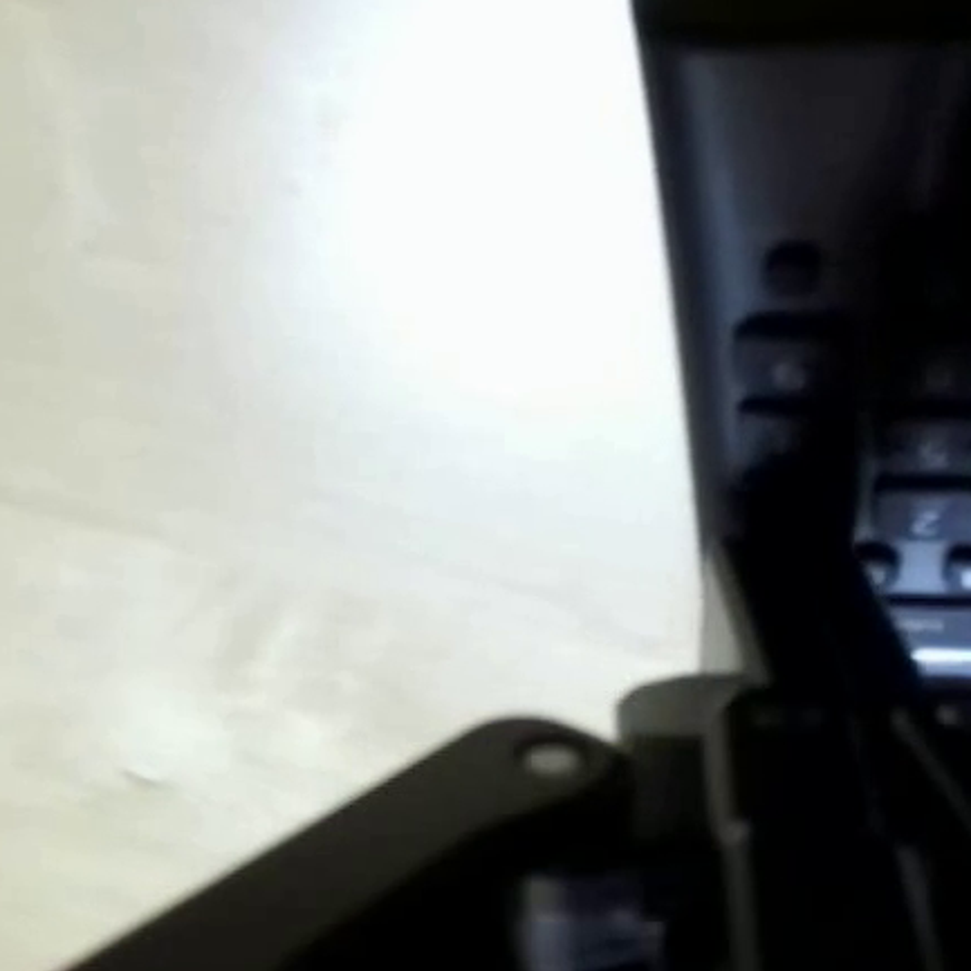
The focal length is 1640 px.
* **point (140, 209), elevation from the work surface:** 0.000 metres
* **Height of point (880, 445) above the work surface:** 0.027 metres
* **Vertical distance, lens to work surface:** 0.135 metres
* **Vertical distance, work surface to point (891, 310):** 0.026 metres
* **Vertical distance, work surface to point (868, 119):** 0.026 metres
